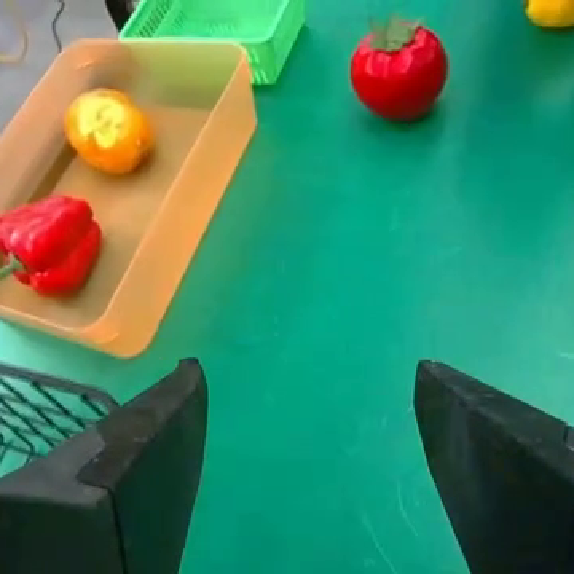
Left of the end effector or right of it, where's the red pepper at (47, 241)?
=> The red pepper at (47, 241)? left.
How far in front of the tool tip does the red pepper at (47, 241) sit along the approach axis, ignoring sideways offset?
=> Around 25.9 cm to go.
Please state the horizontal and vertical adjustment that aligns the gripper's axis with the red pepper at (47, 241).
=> The gripper should go 16.7 cm left and 3.6 cm down.
